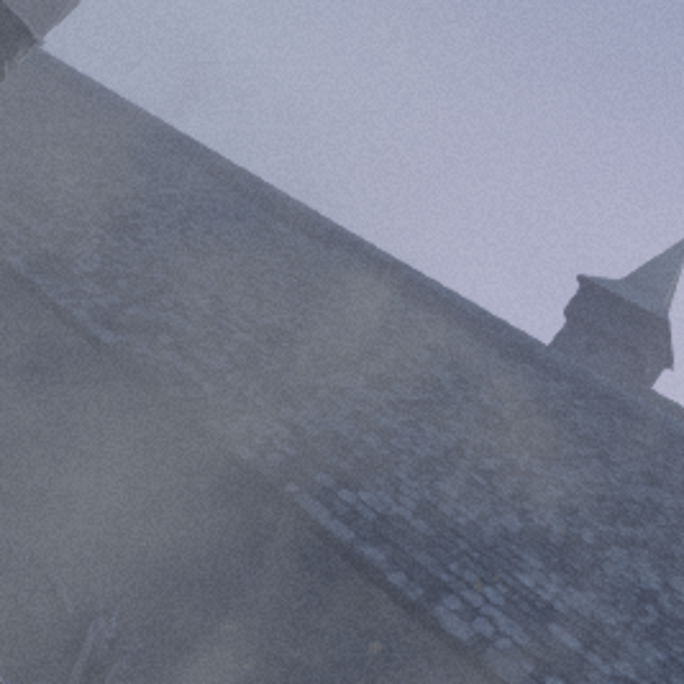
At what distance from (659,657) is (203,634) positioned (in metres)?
6.98

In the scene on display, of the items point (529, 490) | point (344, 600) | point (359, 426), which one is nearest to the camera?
point (344, 600)

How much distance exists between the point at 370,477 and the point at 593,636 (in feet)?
15.1

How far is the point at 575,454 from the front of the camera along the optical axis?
16098 mm

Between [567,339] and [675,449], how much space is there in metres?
15.3

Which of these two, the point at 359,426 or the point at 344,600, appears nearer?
the point at 344,600

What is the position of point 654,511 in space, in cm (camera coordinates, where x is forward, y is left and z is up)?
(1476, -598, -325)

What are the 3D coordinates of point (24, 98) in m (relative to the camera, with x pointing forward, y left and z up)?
(28.94, 9.73, 7.81)

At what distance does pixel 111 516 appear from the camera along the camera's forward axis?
49.7 feet

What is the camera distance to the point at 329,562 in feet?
42.8

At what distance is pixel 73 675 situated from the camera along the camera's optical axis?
31.6 ft

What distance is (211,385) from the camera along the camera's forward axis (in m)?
16.2

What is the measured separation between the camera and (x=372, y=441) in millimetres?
15329

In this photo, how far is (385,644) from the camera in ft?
39.7

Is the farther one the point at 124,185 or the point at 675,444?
the point at 124,185

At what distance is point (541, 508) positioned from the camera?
46.9 feet

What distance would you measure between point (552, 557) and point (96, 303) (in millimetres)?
10567

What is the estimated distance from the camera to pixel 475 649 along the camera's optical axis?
11.4 metres

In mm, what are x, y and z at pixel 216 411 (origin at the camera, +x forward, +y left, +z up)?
(15455, 2055, -1242)

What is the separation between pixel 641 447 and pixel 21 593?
11731 millimetres

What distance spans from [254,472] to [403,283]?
31.7 feet

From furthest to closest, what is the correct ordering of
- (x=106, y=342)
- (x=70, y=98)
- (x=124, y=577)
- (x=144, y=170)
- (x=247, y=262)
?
(x=70, y=98) > (x=144, y=170) > (x=247, y=262) > (x=106, y=342) > (x=124, y=577)

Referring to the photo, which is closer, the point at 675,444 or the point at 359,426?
the point at 359,426
